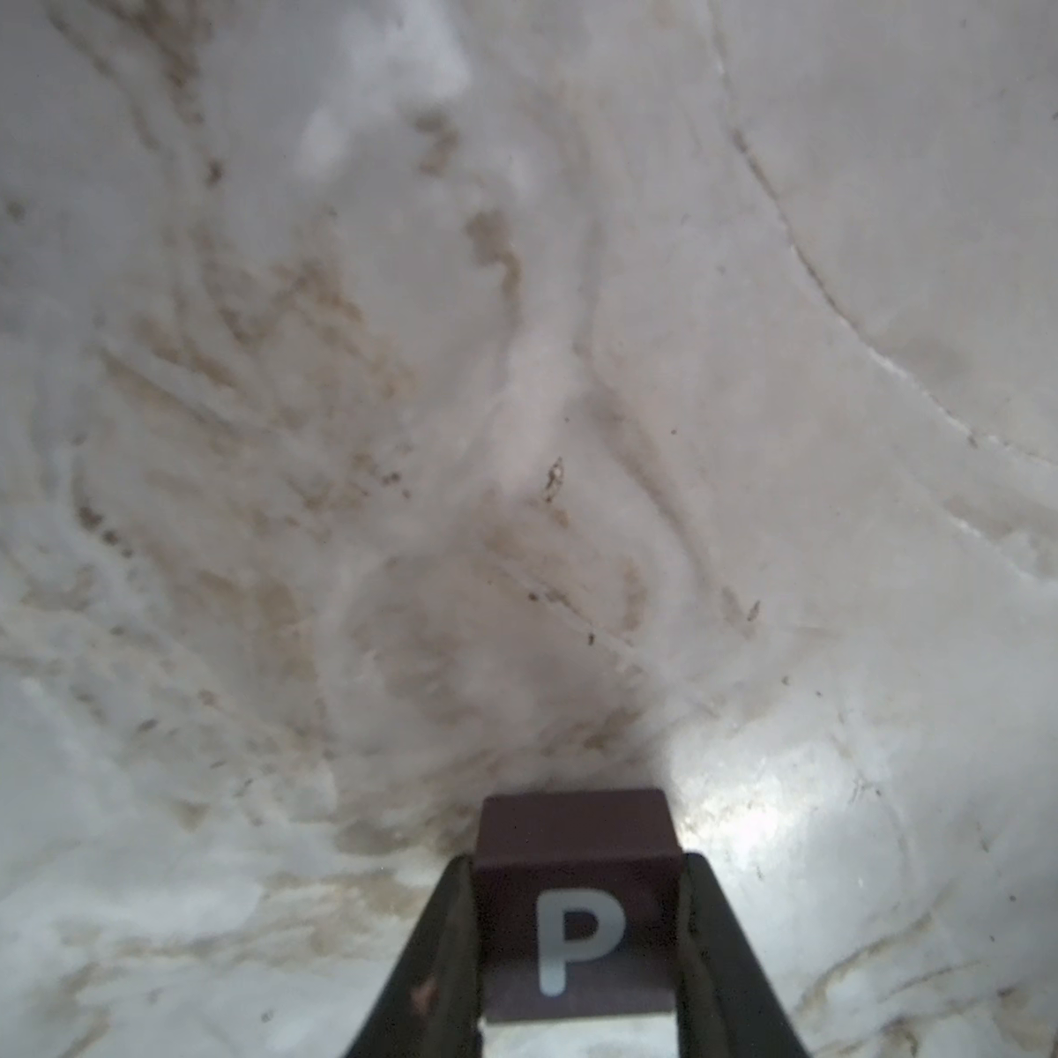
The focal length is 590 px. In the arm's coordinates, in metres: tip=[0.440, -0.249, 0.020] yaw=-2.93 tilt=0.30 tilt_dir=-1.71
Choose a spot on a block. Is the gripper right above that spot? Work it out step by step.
Block: at (575, 857)
Going straight down, the gripper lands at: (585, 885)
Offset right in the image: about -0.003 m
Offset up in the image: about 0.012 m
Image right, in the arm's axes = (cos(yaw), sin(yaw)) = (cos(-2.93), sin(-2.93)) = (-0.978, -0.210)
Image up, in the arm's axes = (-sin(yaw), cos(yaw)) = (0.210, -0.978)
Move = offset right * image right + offset up * image up = -0.003 * (-0.978, -0.210) + 0.012 * (0.210, -0.978) = (0.005, -0.011) m
New position = tip + move = (0.440, -0.249) + (0.005, -0.011) = (0.445, -0.260) m
Distance to move = sqrt(0.005^2 + (-0.011)^2) = 0.012 m
Lined up (within 0.02 m)? 0.012 < 0.02, so yes
